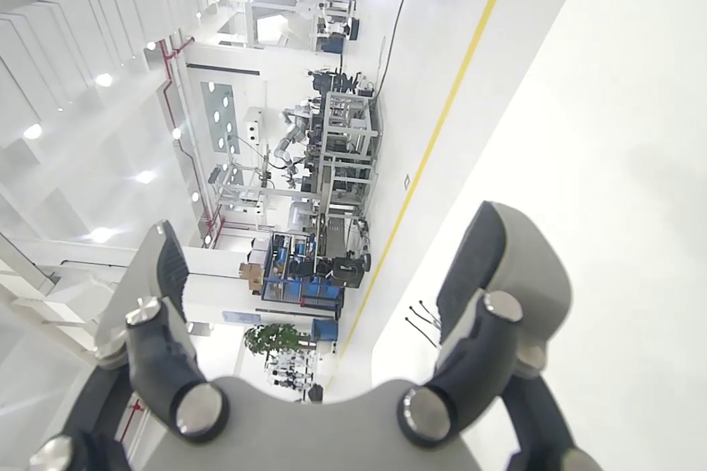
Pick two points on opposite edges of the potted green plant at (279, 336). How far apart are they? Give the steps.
True size ~ 111.5 cm
Edge pixels: (245, 342), (301, 333)
Size in the image = sqrt((301 - 245)**2 + (342 - 333)**2) = 57 px
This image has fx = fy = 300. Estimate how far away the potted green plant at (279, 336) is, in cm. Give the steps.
Distance = focal length * true size / size in the image = 300 * 111.5 / 57 = 586.8 cm
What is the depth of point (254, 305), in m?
5.310
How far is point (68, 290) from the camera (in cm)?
411.3
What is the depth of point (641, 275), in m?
0.196
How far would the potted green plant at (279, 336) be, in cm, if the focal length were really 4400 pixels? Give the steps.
Distance = focal length * true size / size in the image = 4400 * 111.5 / 57 = 8607.0 cm
